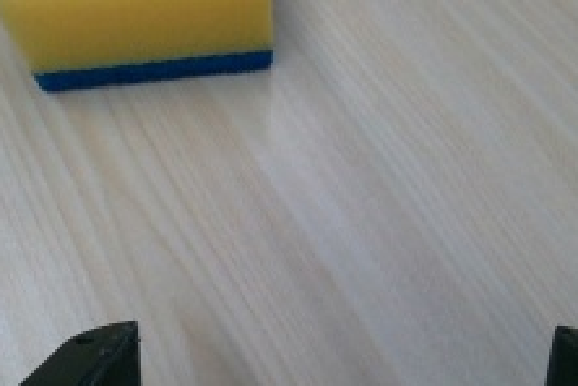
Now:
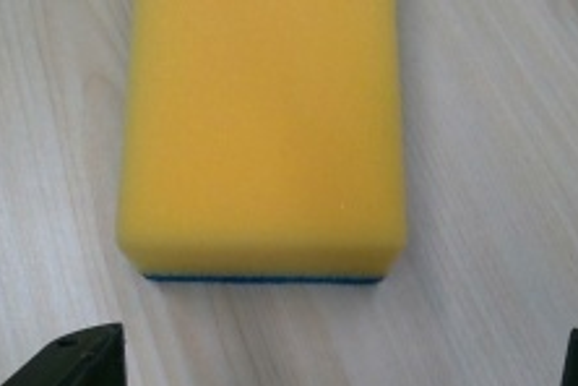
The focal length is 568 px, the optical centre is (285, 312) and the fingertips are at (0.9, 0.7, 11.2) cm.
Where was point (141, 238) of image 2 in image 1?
[18, 3]
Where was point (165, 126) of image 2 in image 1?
out of view
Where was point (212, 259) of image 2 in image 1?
[95, 29]
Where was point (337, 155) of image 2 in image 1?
out of view
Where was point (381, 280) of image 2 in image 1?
[271, 61]
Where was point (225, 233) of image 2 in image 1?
out of view
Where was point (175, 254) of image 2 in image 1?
[56, 22]
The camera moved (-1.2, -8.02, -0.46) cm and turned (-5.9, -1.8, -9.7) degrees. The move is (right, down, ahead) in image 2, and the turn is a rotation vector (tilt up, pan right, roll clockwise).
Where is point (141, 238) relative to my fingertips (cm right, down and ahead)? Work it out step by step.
Same point in image 1: (18, 3)
Lens distortion: small
Corrected for the turn = (18, 3) rotated by (5.9, 1.8, 9.7) degrees = (86, -115)
Shift in y = -115 - 238 = -353 px
Pixels from centre = -115 - 312 = -427 px
Depth = (focal length * move down - pixels from centre * move ahead) / shift = (568 * (-8.02) - (-427) * (-0.46)) / (-353) = (-4555.36 - 196.42) / (-353) = -4751.78 / (-353) = 13.5 cm
Right of the camera = (x - centre x) * depth / focal length = (141 - 285) * 13.5 / 568 = -3.4 cm
Down from the camera = (y - centre y) * depth / focal length = (238 - 312) * 13.5 / 568 = -1.8 cm
Offset = (right, down, depth) - fingertips = (-3.4, -1.8, 13.5) - (0.9, 0.7, 11.2) = (-4.3, -2.5, 2.3) cm
Would closing now pinch that exact spot? no
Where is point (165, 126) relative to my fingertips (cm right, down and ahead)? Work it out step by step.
Same point in image 1: out of view, so can't triangulate
Depth by eye: about 13.9 cm
Right of the camera = (x - centre x) * depth / focal length = (165 - 285) * 13.9 / 568 = -2.9 cm
Down from the camera = (y - centre y) * depth / focal length = (126 - 312) * 13.9 / 568 = -4.6 cm
Offset = (right, down, depth) - fingertips = (-2.9, -4.6, 13.9) - (0.9, 0.7, 11.2) = (-3.8, -5.3, 2.7) cm
Would closing now pinch that exact spot? no
